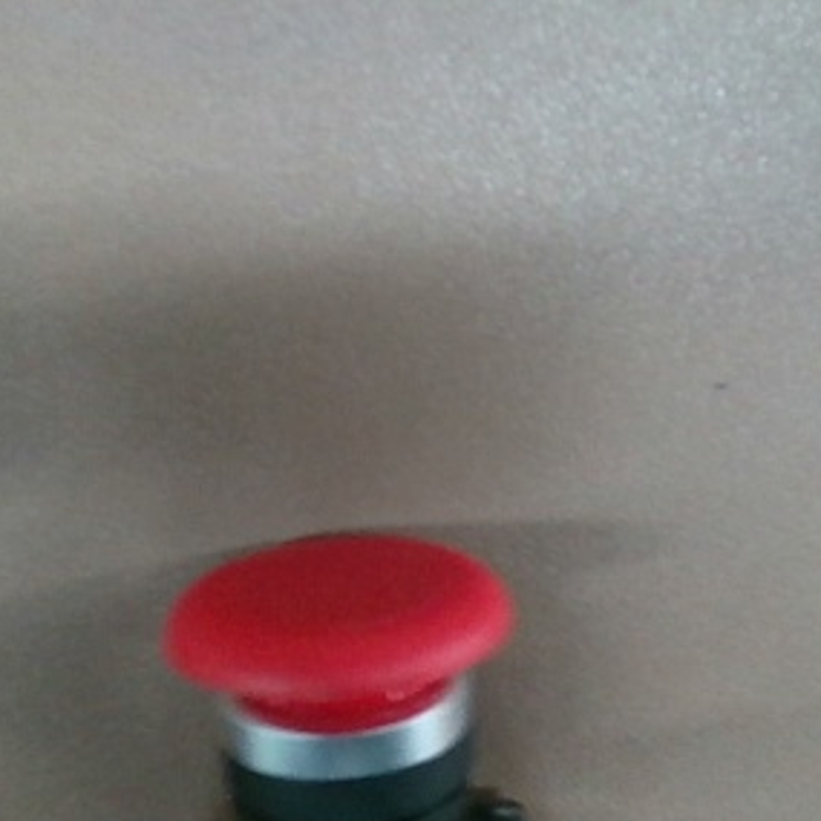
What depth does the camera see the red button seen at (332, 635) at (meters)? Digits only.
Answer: 0.123
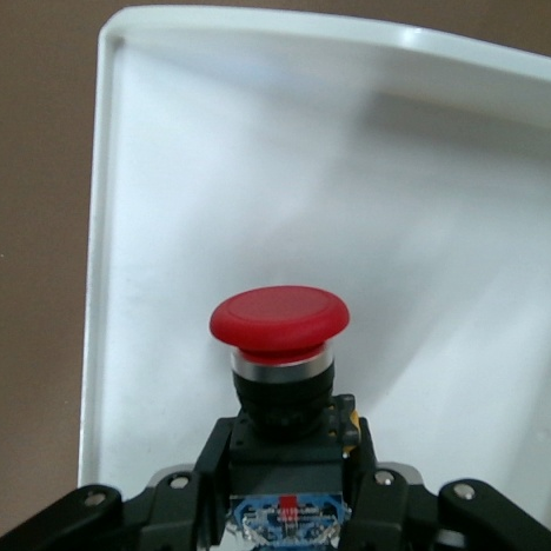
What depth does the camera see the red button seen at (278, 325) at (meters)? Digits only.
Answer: 0.123
